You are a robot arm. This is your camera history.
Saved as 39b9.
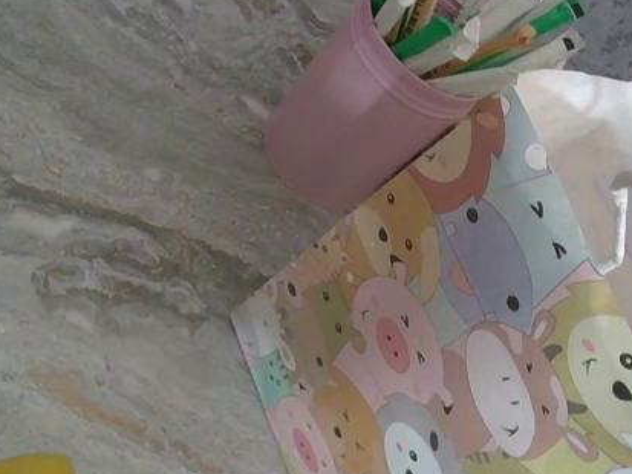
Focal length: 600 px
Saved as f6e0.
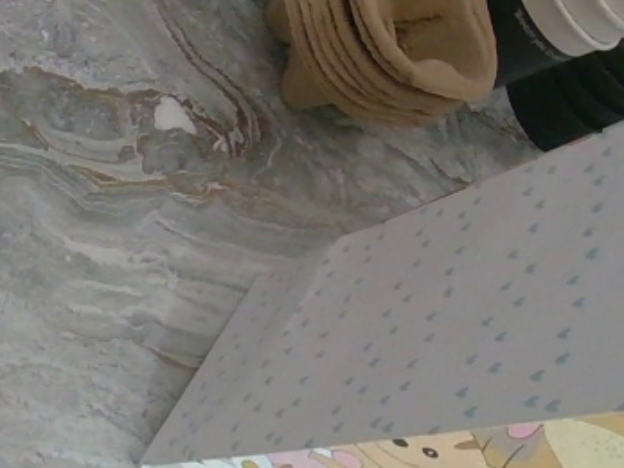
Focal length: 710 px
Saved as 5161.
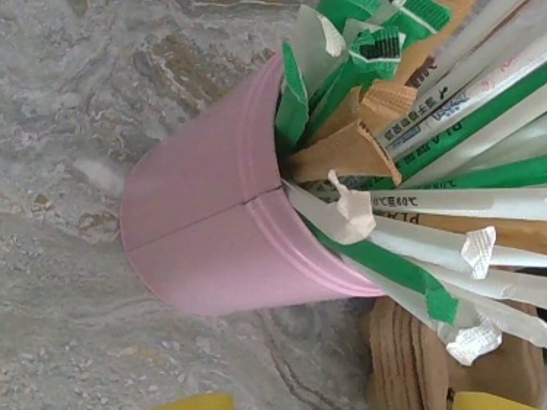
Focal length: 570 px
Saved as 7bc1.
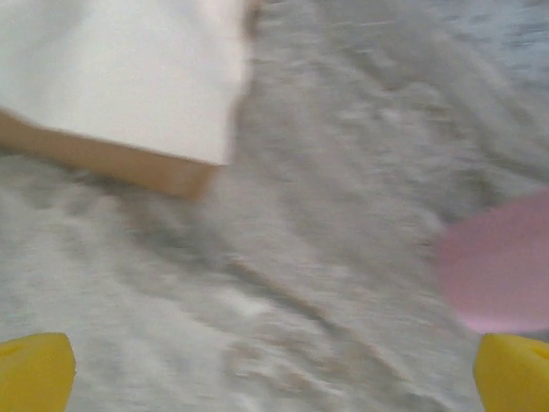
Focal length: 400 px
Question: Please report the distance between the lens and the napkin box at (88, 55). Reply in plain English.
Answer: 0.210 metres or so.

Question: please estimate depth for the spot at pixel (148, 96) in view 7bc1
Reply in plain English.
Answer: I'd estimate 0.222 metres.

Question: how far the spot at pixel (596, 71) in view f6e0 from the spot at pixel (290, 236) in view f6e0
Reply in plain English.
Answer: Somewhere around 0.272 metres.

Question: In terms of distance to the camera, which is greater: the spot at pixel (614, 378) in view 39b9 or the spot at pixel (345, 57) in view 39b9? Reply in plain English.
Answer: The spot at pixel (345, 57) in view 39b9 is more distant.

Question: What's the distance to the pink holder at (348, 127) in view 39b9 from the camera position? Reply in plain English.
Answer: I'd say 0.415 metres.

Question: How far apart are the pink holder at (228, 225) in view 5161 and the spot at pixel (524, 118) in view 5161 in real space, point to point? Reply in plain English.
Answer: My estimate is 0.110 metres.

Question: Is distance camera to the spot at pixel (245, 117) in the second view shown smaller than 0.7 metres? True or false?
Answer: True.

